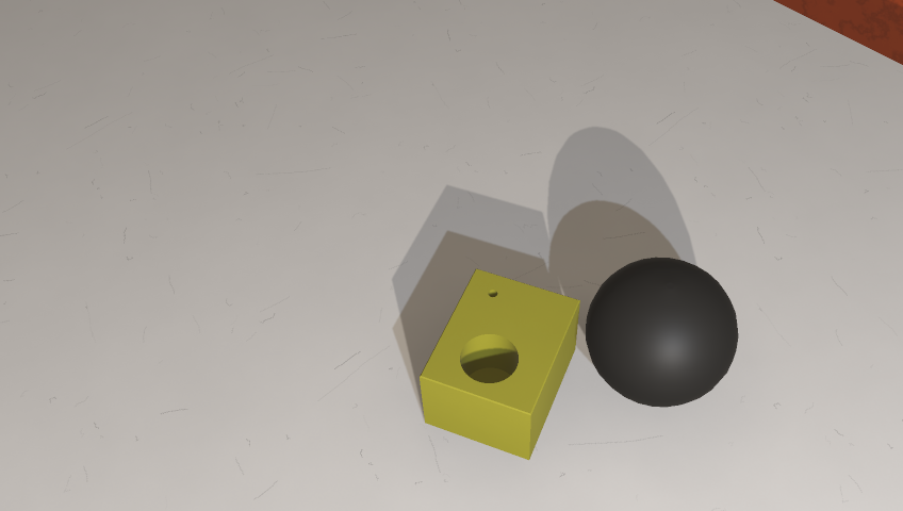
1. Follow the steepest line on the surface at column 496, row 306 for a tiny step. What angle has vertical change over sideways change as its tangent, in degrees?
0 deg
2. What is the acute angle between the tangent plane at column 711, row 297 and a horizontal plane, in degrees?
35 deg
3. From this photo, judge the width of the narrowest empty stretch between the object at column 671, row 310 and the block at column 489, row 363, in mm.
5 mm
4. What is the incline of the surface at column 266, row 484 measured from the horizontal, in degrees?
0 deg
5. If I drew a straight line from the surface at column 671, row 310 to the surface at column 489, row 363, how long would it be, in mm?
91 mm
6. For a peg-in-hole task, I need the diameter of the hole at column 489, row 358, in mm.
26 mm
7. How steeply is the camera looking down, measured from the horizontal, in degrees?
50 deg
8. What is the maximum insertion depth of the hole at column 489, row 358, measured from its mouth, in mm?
27 mm
